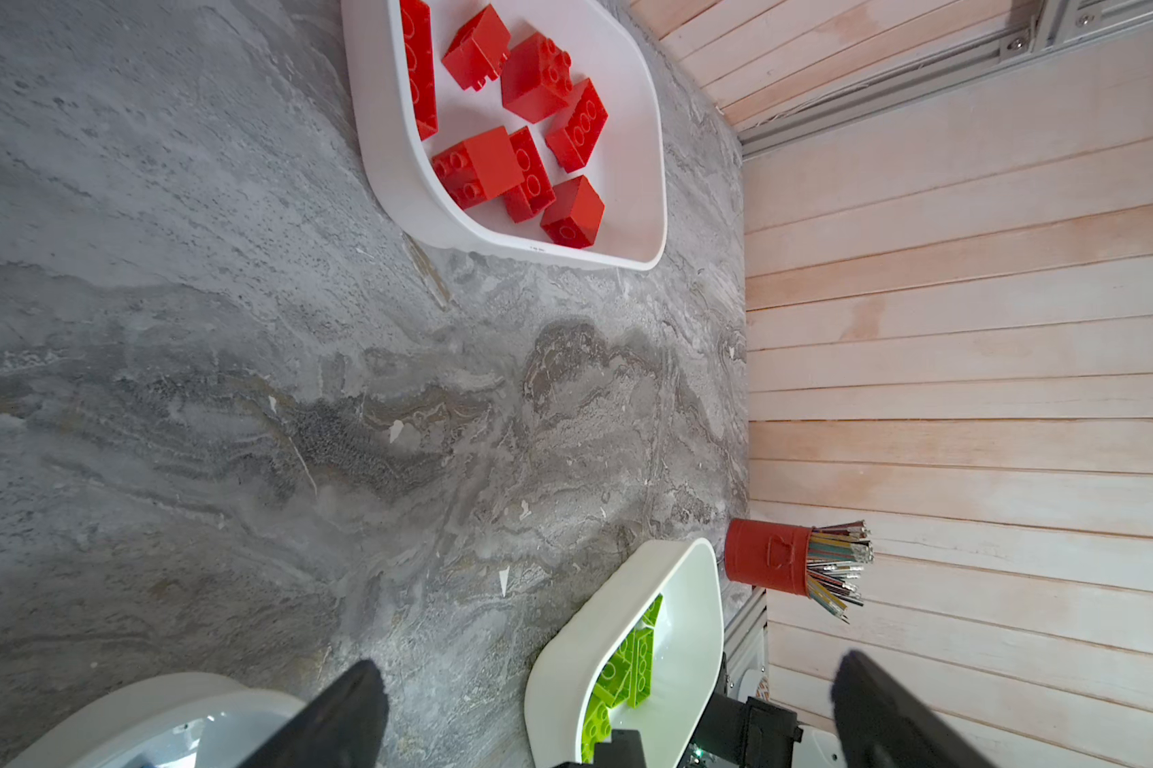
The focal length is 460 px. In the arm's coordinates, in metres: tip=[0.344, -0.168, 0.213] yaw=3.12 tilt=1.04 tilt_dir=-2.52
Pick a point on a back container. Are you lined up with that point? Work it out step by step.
Back container: pixel (392, 176)
Where the gripper would land if it went straight down: (252, 560)
Gap right in the image ≈ 0.035 m
Gap up in the image ≈ 0.174 m
Image right, in the arm's axes = (cos(yaw), sin(yaw)) = (cos(3.12), sin(3.12)) = (-1.000, 0.022)
Image up, in the arm's axes = (-sin(yaw), cos(yaw)) = (-0.022, -1.000)
Move = gap right × image right + gap up × image up = 0.035 × (-1.000, 0.022) + 0.174 × (-0.022, -1.000) = (-0.039, -0.173) m
Target = tip + move = (0.344, -0.168) + (-0.039, -0.173) = (0.305, -0.341) m
Length of the move = √((-0.039)² + (-0.173)²) = 0.177 m
Lined up (within 0.02 m)? 0.177 ≥ 0.02, so no
